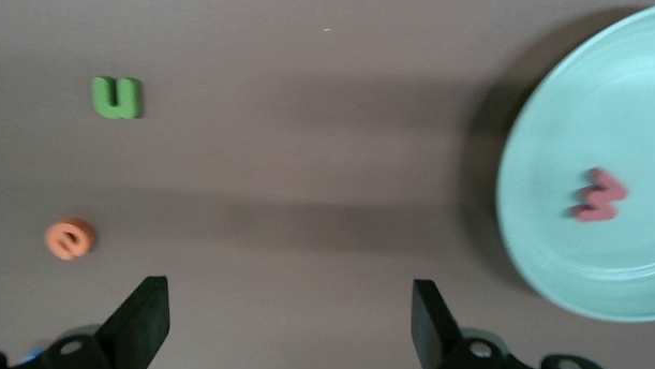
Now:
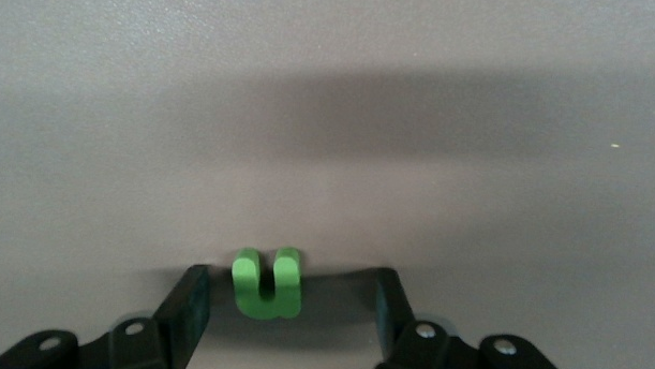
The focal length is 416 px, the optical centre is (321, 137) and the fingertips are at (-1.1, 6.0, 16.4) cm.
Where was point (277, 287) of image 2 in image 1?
[121, 99]
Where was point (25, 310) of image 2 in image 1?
out of view
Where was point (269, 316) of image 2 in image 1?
[115, 117]
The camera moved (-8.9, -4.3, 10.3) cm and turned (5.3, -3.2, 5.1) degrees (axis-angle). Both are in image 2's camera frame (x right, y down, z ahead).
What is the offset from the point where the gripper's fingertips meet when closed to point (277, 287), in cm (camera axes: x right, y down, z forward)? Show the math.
In image 1: (121, 99)
Lens distortion: small
With the camera's turn undone = (121, 99) rotated by (-5.3, 3.2, -5.1) degrees = (148, 154)
Shift in y = 154 - 287 = -133 px
Pixels from centre = 154 - 137 = 17 px
Depth = (focal length * move down - pixels from centre * move ahead) / shift = (416 * (-4.3) - 17 * 10.3) / (-133) = (-1788.8 - 175.1) / (-133) = -1963.9 / (-133) = 14.8 cm
Right of the camera = (x - centre x) * depth / focal length = (277 - 321) * 14.8 / 416 = -1.6 cm
Down from the camera = (y - centre y) * depth / focal length = (287 - 137) * 14.8 / 416 = 5.3 cm
Offset = (right, down, depth) - fingertips = (-1.6, 5.3, 14.8) - (-1.1, 6.0, 16.4) = (-0.5, -0.7, -1.6) cm
Between the fingers? yes
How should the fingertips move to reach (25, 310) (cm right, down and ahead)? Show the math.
In image 1: out of view, so can't triangulate
Estimated depth ~ 15.7 cm
Right of the camera = (x - centre x) * depth / focal length = (25 - 321) * 15.7 / 416 = -11.2 cm
Down from the camera = (y - centre y) * depth / focal length = (310 - 137) * 15.7 / 416 = 6.5 cm
Offset = (right, down, depth) - fingertips = (-11.2, 6.5, 15.7) - (-1.1, 6.0, 16.4) = (-10.1, 0.5, -0.7) cm
Between the fingers? no
